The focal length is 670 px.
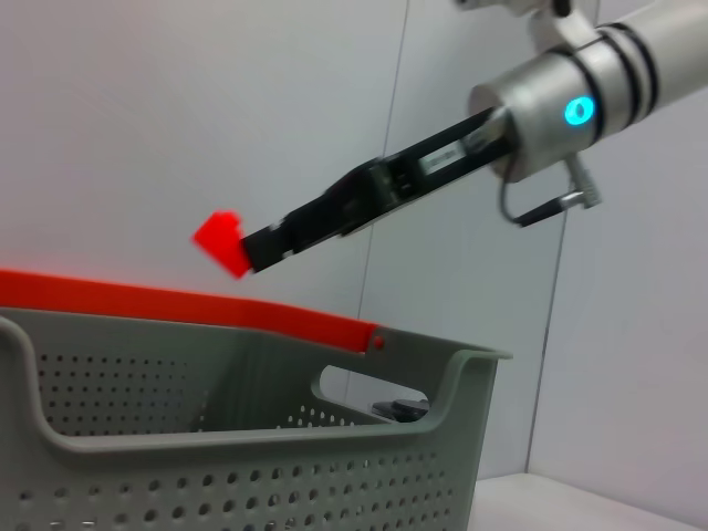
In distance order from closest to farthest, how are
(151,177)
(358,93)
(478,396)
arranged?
(478,396) < (151,177) < (358,93)

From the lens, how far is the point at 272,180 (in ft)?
1.878

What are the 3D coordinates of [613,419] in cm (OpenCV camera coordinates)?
(34.3, 19.3, 87.4)

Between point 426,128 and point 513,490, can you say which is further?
point 513,490

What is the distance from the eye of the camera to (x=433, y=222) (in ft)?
2.389

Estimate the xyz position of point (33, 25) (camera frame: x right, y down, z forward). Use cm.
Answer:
(-19.7, -15.4, 42.9)

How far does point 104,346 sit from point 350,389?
0.281m

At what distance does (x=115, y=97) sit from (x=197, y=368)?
0.206 meters

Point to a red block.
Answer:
(220, 241)

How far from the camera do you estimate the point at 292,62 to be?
572mm

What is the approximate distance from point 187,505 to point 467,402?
0.164 m

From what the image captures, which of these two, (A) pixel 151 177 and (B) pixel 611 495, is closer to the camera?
(A) pixel 151 177

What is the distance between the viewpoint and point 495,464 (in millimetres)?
879

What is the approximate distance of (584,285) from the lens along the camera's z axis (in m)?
0.912

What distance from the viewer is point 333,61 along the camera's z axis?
603 millimetres

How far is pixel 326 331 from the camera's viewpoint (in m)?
0.508

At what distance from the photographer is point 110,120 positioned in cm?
47.0

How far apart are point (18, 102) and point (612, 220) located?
730 mm
